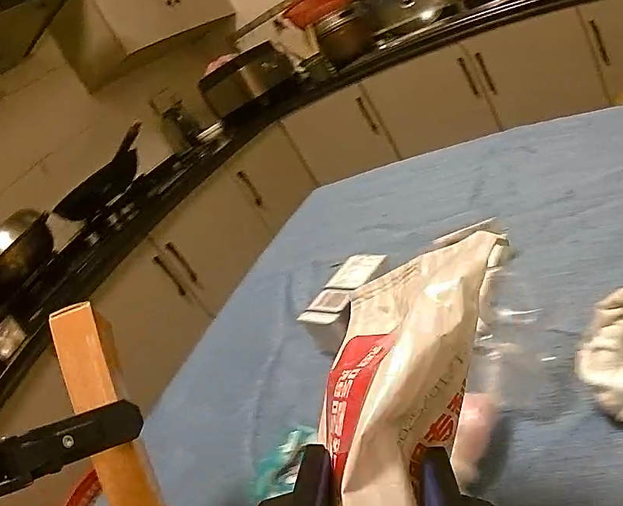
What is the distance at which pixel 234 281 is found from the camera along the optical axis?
1.361 meters

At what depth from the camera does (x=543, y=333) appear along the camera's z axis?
25.3 centimetres

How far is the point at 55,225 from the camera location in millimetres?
1360

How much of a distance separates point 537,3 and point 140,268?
1.274 meters

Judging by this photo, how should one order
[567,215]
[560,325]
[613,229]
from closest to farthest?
[560,325], [613,229], [567,215]

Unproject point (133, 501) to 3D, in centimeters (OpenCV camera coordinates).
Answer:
(-8.7, 11.1, 18.9)

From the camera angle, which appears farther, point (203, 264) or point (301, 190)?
point (301, 190)

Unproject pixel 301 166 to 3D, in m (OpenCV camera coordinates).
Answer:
(-0.042, -0.319, 1.740)

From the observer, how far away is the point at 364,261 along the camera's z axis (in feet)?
1.214

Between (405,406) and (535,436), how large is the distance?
0.473ft

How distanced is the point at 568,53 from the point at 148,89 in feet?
5.302

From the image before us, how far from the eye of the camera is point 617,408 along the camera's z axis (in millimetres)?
173

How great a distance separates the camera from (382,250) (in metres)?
0.445

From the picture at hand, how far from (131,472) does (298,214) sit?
1.614 feet

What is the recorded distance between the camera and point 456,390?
0.356 ft

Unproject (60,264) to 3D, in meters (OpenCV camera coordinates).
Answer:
(-0.703, 0.006, 1.198)

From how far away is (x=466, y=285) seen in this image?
11.4 centimetres

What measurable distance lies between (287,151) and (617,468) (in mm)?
1612

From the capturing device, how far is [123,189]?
1366 millimetres

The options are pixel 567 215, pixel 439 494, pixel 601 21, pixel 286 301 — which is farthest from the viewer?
pixel 601 21

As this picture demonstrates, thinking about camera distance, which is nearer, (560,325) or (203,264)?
(560,325)

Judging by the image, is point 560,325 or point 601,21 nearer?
point 560,325

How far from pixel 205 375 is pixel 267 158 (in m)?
1.256
